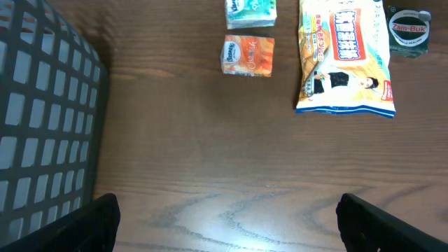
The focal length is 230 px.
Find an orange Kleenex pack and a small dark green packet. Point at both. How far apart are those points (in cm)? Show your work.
Orange Kleenex pack: at (248, 50), depth ≈ 32.5 cm
Small dark green packet: at (408, 21), depth ≈ 32.2 cm
Difference across the image ≈ 23.3 cm
Depth difference = 32.5 − 32.2 = 0.3 cm
Total distance = √(difference across the image² + depth difference²) = √(23.3² + 0.3²) = 23.3 cm
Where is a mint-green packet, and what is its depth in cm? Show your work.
Location: (249, 13)
Opposite edges: (226, 14), (276, 14)
Span in the image = 276 − 226 = 50 px
Real span ≈ 7.2 cm
Depth = focal length × real span / span in the image = 230 × 7.2 / 50 = 33.1 cm
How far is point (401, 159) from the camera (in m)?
0.32
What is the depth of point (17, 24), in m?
0.18
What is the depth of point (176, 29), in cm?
36.2
